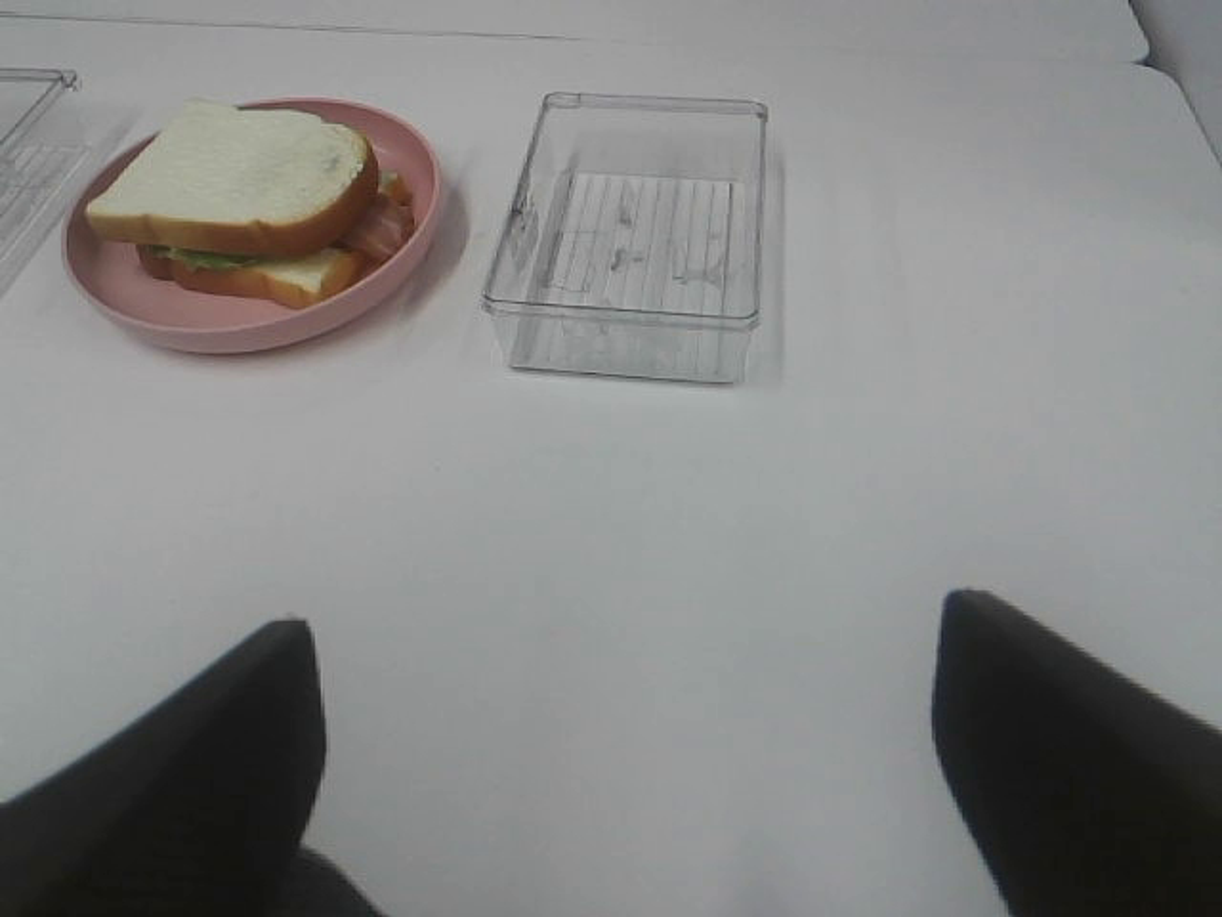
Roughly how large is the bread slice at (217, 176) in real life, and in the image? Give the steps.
Physical span ≈ 13.1 cm
Edges: (127, 166), (374, 195)
Apparent span = √((374 − 127)² + (195 − 166)²) = 249 px
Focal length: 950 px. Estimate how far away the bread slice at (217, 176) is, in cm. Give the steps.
Distance = focal length × physical span / apparent span = 950 × 13.1 / 249 = 50.0 cm
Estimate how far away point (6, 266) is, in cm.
54.8
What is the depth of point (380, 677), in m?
0.379
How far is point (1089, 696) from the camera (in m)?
0.091
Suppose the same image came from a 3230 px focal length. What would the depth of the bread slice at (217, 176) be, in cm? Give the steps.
Distance = focal length × physical span / apparent span = 3230 × 13.1 / 249 = 169.9 cm
